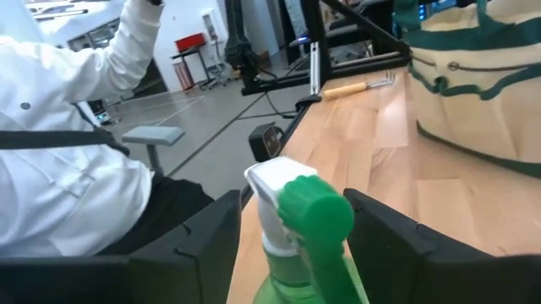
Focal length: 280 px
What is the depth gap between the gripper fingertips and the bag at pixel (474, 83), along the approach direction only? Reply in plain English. The approach-axis offset between the TCP and the bag at pixel (474, 83) is 15.6 centimeters.
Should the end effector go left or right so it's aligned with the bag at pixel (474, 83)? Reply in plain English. Compared with the jaws, the bag at pixel (474, 83) is off to the right.
